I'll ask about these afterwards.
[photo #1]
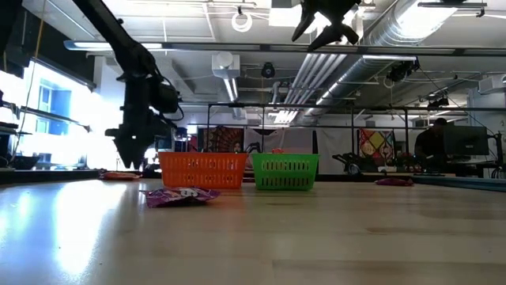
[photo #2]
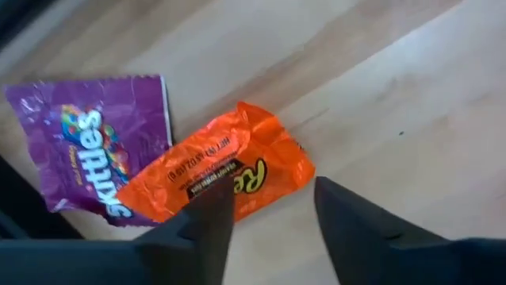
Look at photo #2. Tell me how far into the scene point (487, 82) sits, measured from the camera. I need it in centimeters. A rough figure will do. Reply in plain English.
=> 12 centimetres.
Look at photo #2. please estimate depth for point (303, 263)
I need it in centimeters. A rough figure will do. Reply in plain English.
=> Somewhere near 16 centimetres.
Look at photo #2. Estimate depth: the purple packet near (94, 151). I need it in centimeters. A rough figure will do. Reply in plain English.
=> Its depth is about 12 centimetres.
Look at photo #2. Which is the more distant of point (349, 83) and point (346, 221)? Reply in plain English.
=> point (349, 83)
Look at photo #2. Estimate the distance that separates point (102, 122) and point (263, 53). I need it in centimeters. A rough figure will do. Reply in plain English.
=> About 8 centimetres.
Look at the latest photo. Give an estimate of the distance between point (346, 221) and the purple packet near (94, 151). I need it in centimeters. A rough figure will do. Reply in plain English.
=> roughly 12 centimetres
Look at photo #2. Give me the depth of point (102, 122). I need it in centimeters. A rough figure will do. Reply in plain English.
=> Roughly 12 centimetres.
